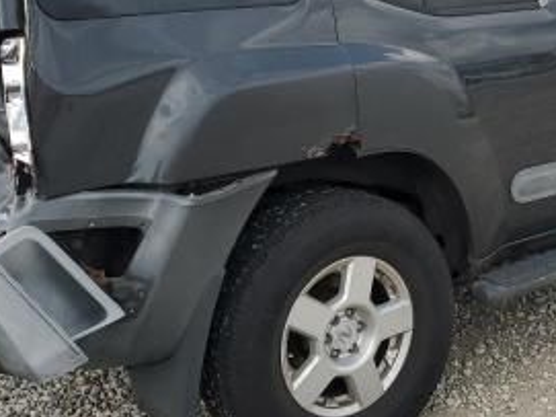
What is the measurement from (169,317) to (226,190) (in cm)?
36

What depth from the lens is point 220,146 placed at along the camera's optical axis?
2.72 meters

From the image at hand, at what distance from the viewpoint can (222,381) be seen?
2.86m

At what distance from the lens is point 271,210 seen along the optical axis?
294 cm

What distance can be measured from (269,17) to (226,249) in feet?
2.16

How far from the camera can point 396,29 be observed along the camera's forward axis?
3.05m

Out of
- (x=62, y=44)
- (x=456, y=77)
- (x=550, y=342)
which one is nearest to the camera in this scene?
(x=62, y=44)

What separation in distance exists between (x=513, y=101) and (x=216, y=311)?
3.89ft

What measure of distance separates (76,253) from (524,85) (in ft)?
4.94

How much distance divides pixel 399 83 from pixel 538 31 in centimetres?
64

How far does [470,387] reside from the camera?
355cm

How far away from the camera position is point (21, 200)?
2765 millimetres

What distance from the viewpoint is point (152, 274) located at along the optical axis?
8.86 feet

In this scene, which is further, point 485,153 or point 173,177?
point 485,153

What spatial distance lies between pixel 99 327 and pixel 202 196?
41 centimetres

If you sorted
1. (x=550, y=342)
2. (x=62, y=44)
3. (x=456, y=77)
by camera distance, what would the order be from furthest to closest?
(x=550, y=342)
(x=456, y=77)
(x=62, y=44)

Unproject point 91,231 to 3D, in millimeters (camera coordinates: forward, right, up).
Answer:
(2764, -482, -55)

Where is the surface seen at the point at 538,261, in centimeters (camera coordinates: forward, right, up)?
(352, 91, -19)

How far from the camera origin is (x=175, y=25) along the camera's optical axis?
8.98ft

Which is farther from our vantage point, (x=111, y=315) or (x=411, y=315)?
(x=411, y=315)

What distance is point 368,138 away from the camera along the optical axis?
2966mm

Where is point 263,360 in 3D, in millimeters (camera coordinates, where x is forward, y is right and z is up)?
(2869, -35, -413)

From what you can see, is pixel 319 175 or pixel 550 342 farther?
pixel 550 342
